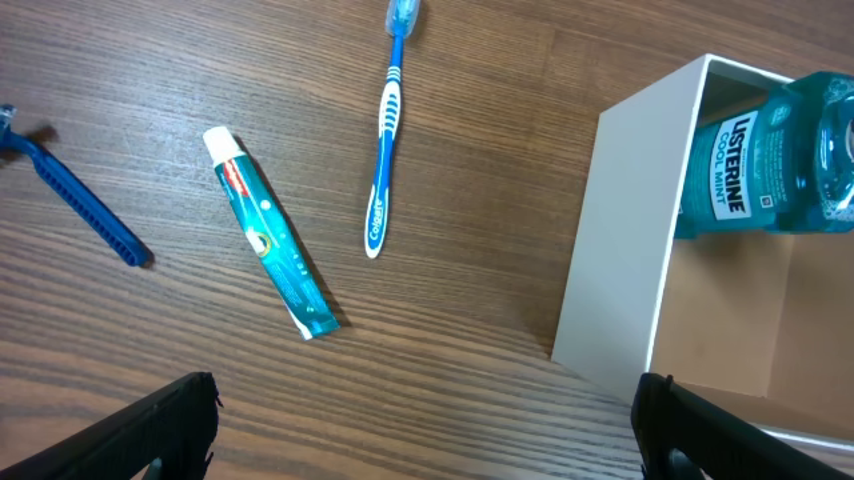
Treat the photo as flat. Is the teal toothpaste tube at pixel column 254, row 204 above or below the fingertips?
In the photo, the teal toothpaste tube at pixel column 254, row 204 is above the fingertips.
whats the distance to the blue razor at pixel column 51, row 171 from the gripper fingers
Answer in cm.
About 28.8 cm.
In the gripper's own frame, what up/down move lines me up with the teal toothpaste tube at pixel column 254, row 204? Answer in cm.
You'd move 2.4 cm down.
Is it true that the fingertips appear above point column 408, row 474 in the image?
Yes.
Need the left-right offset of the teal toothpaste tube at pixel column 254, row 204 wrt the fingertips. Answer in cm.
10.5 cm to the left.
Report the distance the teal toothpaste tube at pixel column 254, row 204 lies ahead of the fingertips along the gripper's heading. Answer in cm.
Roughly 17.5 cm.
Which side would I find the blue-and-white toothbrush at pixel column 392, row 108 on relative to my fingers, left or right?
Left for the blue-and-white toothbrush at pixel column 392, row 108.
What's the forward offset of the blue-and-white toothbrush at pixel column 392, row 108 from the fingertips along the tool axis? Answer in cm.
Still 22.2 cm.
